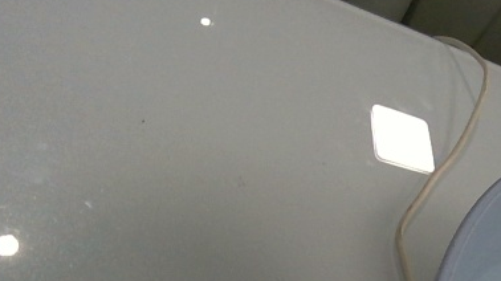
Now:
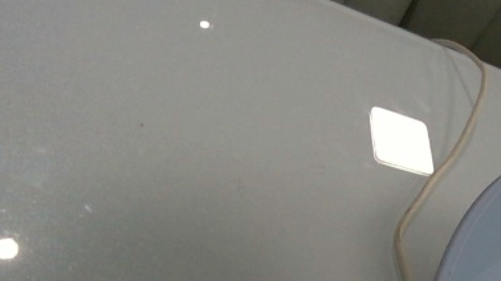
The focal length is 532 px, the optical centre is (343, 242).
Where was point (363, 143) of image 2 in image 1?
[365, 141]
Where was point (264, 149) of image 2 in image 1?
[265, 146]
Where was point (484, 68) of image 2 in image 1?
[486, 65]
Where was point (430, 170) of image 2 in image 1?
[430, 168]
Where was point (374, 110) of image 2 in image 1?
[375, 108]
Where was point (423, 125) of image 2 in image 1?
[424, 123]
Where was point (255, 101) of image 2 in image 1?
[256, 98]
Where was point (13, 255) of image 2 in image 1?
[14, 251]
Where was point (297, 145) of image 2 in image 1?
[298, 142]
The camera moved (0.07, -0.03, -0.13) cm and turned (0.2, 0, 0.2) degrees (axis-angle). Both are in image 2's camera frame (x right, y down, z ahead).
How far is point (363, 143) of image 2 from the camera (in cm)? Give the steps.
Same point in image 1: (365, 141)
Lens distortion: small
With the camera's turn undone = (365, 141) rotated by (-0.2, 0, -0.2) degrees = (365, 143)
Shift in x = 365 - 363 = 2 px, too small to triangulate
Depth by eye: about 53.5 cm
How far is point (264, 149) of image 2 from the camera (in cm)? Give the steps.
Same point in image 1: (265, 146)
Lens distortion: small
With the camera's turn undone = (265, 146) rotated by (-0.2, 0, -0.2) degrees = (265, 148)
Shift in x = 265 - 264 = 1 px, too small to triangulate
Depth by eye: about 46.9 cm
